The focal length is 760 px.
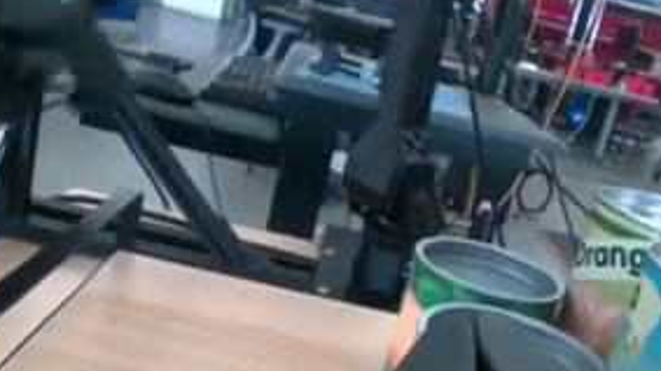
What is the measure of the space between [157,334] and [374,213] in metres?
0.415

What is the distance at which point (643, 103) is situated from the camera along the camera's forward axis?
169.49 inches

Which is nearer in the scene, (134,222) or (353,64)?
(134,222)

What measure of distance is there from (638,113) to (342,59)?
3.394m

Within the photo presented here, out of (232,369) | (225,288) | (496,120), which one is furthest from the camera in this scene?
(496,120)

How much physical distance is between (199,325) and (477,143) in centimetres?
95.2

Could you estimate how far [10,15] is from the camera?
0.393 m

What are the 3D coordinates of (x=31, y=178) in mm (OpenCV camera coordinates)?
(-283, -6, 744)

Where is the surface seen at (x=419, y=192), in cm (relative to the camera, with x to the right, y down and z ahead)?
(8.2, 0.7, 69.1)

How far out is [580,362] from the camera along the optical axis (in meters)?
0.245

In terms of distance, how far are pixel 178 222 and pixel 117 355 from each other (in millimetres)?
493

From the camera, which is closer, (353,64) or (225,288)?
(225,288)

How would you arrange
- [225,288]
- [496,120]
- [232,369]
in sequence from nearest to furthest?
[232,369] < [225,288] < [496,120]

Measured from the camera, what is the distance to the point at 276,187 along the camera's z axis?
3.997 feet

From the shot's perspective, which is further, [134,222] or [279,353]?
[134,222]

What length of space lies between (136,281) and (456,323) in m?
0.296

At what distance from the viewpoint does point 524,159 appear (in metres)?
1.239

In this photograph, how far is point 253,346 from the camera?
33.0 cm

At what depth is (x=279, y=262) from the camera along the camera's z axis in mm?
838

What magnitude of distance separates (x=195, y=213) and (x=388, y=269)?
19.3cm

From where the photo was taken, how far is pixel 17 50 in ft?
1.322

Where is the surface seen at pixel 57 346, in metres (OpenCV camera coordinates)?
(-0.105, 0.063, 0.298)

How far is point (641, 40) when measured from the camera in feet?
13.956
